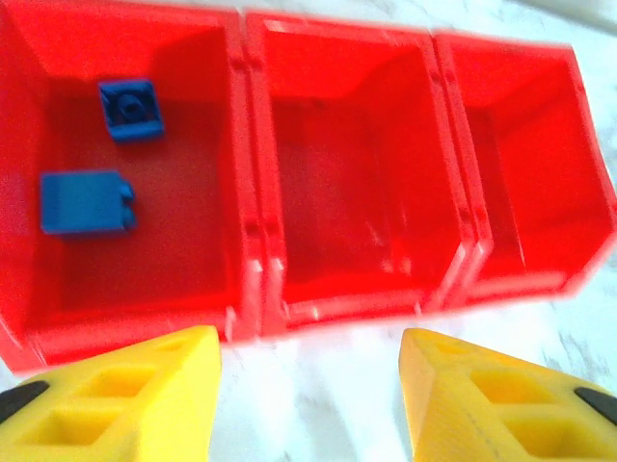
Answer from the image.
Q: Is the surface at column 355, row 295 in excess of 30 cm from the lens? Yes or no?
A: No
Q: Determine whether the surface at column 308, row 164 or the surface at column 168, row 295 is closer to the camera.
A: The surface at column 168, row 295
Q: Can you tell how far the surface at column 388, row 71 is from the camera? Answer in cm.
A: 25.4 cm
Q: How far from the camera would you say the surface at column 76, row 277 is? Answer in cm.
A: 22.3 cm
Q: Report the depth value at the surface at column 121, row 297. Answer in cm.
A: 22.8 cm
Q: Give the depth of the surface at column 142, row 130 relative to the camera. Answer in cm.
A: 23.4 cm
